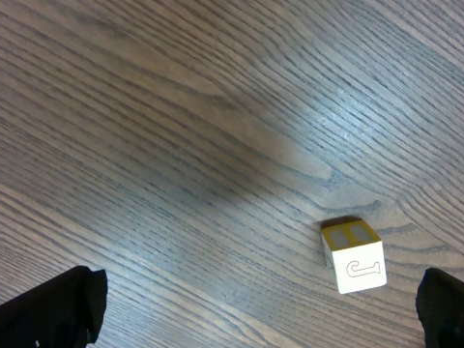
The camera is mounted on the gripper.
[request] Along the line the hand is pointing, how far ahead of the fingertips does the cube lie? A rough figure will do. Reply in plain English.
[reply] Projected onto the approach axis, the distance from the fingertips to the cube comes to 8 centimetres.
[request] How far across, left or right, is the cube from the jaws? A rough figure will do. Reply in plain English.
[reply] The left-right offset of the cube with respect to the end effector is 6 centimetres right.
